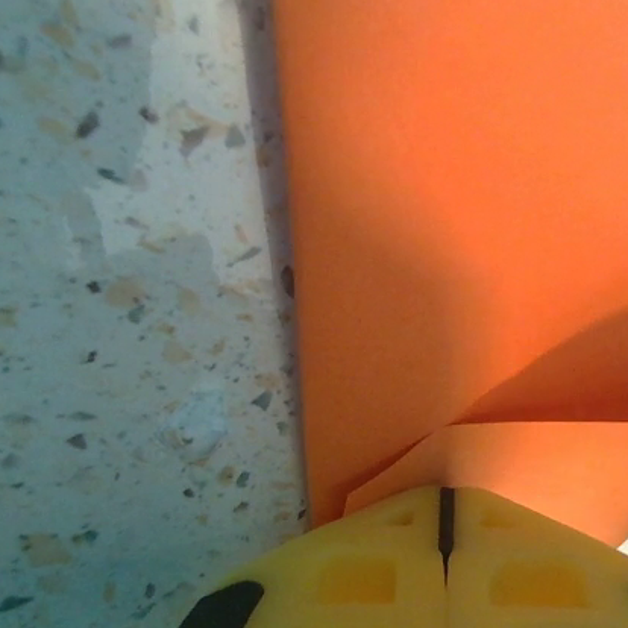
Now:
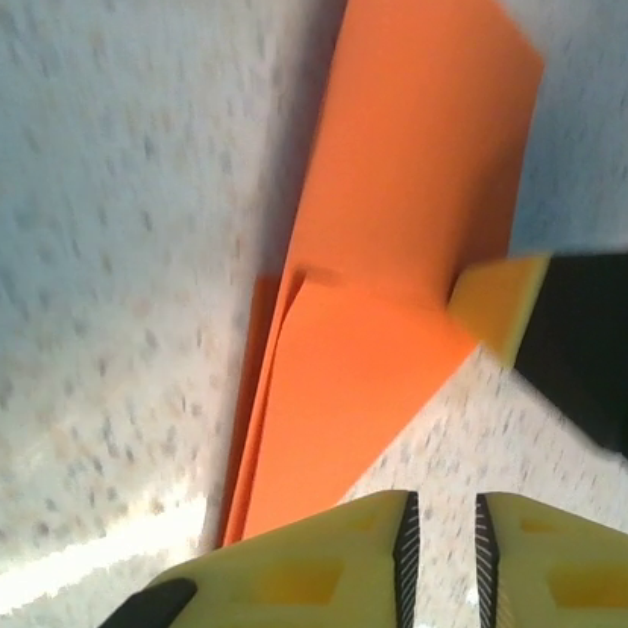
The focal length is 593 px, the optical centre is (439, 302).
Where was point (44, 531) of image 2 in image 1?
out of view
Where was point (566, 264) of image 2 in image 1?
moved
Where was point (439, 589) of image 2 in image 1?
out of view
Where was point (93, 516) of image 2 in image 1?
out of view
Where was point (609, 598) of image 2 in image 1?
on the gripper
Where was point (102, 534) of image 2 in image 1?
out of view
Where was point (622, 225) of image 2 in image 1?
out of view
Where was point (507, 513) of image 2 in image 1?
on the gripper
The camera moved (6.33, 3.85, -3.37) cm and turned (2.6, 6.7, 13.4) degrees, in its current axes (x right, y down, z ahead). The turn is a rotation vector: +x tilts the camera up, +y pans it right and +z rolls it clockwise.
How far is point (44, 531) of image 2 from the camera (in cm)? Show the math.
Same point in image 1: out of view, so can't triangulate
Depth by eye ≈ 11.9 cm
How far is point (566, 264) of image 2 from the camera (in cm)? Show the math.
Same point in image 1: it moved, so can't triangulate
Depth by eye ≈ 16.3 cm
